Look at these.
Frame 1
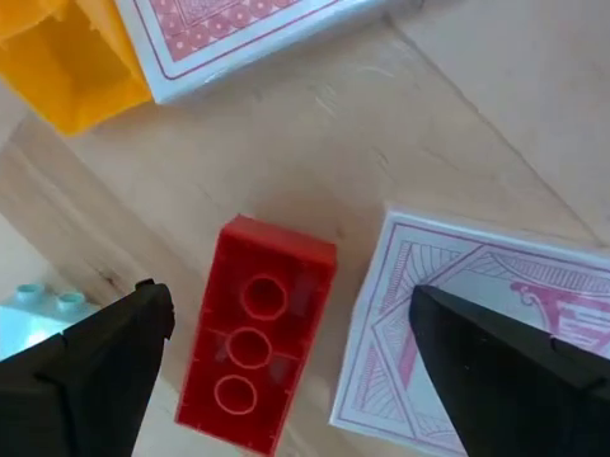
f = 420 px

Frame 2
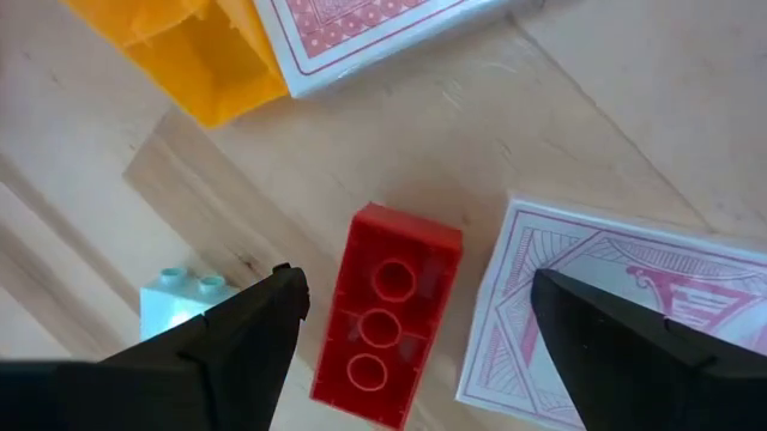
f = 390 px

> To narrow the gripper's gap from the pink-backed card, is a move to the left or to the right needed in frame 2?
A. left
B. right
B
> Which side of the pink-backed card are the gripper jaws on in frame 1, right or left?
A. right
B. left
B
